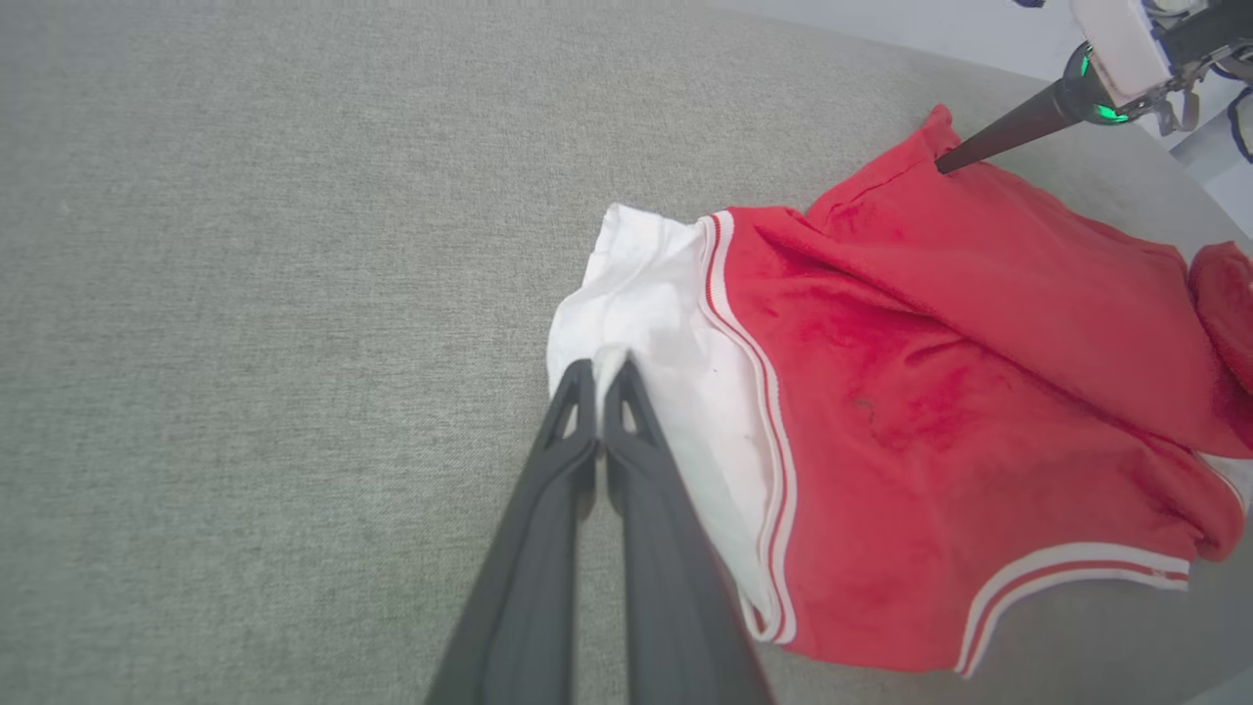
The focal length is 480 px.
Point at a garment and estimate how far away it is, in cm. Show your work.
Location: (954, 407)
Opposite edges: (846, 182), (987, 645)
Size in pixels = sqrt((987 - 846)^2 + (645 - 182)^2) = 484 px
Real size: about 22.7 cm
Depth = focal length * real size / size in pixels = 480 * 22.7 / 484 = 22.5 cm
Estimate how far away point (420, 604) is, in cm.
14.6
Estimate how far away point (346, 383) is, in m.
0.167
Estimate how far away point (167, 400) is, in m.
0.152
